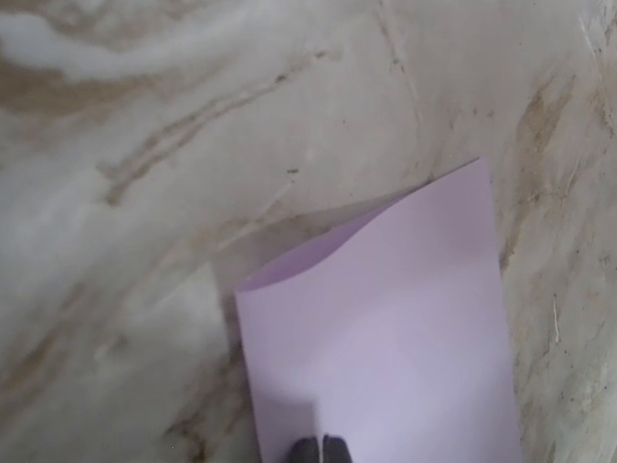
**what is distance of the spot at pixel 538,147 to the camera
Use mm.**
162

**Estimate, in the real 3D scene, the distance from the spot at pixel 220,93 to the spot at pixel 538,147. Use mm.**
130

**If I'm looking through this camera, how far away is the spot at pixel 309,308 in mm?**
97

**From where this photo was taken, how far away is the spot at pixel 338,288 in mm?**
101

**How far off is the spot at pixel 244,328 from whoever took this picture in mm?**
88

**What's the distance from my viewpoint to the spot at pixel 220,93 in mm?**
82

